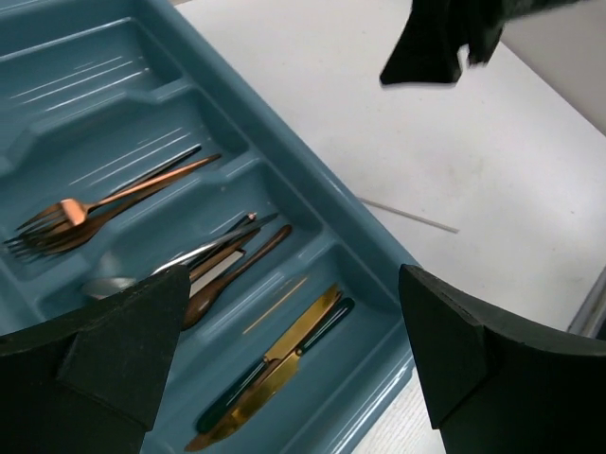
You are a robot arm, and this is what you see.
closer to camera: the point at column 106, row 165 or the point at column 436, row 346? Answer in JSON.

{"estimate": "point at column 436, row 346"}

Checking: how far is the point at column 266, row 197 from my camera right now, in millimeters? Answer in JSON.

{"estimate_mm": 422}

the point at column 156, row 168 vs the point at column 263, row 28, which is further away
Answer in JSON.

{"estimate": "point at column 263, row 28"}

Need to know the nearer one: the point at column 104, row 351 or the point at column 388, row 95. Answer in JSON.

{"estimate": "point at column 104, row 351"}

